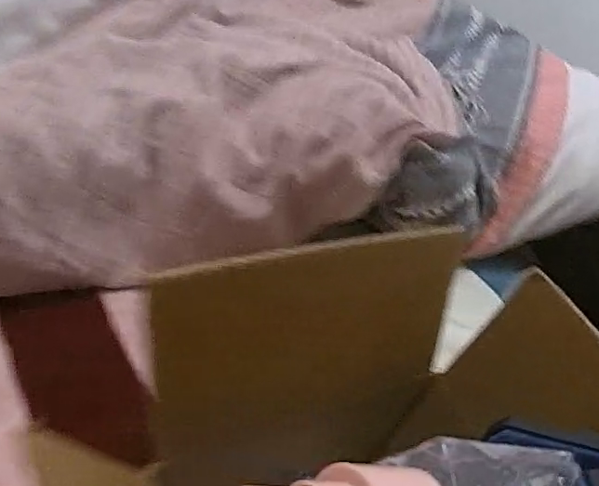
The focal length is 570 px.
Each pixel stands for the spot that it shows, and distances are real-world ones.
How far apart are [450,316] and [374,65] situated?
22.3 centimetres

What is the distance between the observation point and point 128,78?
0.38 metres

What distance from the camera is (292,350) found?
0.642 feet

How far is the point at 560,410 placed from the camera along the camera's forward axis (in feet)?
0.66

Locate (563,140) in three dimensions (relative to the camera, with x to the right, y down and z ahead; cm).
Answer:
(26.2, -11.2, 53.4)

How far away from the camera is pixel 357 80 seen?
1.384 ft

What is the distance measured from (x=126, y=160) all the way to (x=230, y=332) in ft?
0.72

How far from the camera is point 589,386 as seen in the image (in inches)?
7.58

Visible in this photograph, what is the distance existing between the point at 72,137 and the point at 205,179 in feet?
0.31

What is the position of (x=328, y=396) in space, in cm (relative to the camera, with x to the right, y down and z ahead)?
(1.1, 6.0, 22.1)

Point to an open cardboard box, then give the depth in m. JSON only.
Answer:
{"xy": [298, 348], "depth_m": 0.197}

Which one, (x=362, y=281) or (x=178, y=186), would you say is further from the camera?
(x=178, y=186)

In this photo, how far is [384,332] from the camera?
220 millimetres

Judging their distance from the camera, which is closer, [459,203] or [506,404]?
[506,404]

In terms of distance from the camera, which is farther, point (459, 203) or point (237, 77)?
point (459, 203)

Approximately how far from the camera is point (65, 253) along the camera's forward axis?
0.34 meters

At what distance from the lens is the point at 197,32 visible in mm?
528

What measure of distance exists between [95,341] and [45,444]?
22.6 centimetres
